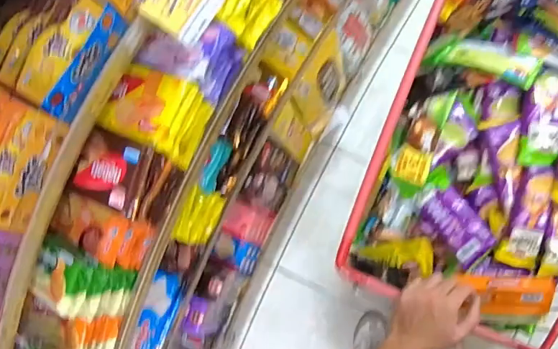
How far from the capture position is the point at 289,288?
49.37 inches

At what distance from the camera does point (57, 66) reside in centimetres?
37.9

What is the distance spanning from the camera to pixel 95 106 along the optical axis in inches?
16.39

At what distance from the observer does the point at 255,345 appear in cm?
122.8

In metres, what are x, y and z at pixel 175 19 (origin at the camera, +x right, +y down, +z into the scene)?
(-0.112, -0.156, 0.428)

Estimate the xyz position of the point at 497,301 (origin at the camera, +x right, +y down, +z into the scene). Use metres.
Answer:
(0.286, 0.167, 0.519)

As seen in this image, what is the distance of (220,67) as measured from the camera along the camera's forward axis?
566mm

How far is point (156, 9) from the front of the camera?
42.0 cm

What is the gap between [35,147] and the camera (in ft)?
1.20

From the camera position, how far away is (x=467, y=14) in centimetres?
59.4

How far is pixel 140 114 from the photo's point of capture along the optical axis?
1.728ft
